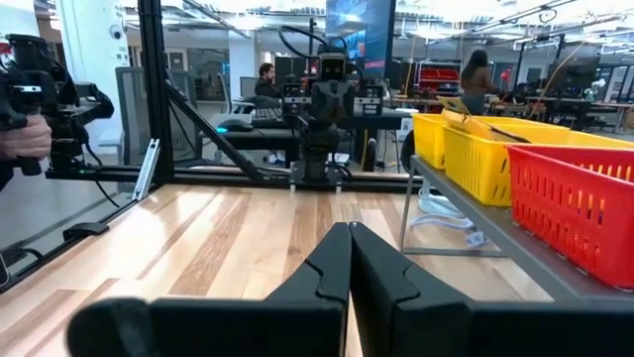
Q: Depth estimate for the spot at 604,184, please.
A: 15 centimeters.
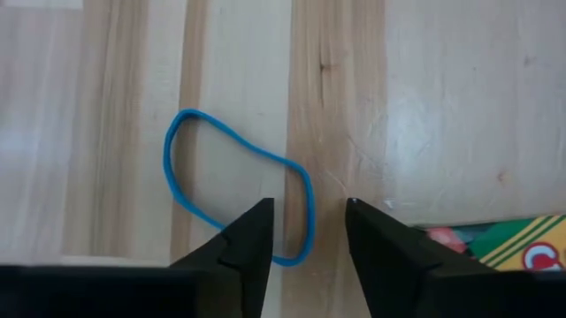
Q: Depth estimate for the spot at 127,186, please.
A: 11 centimeters.
